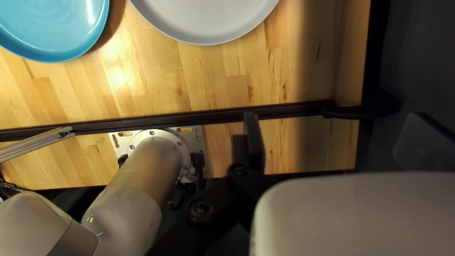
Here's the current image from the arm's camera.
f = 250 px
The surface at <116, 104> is 0 inches above the table.
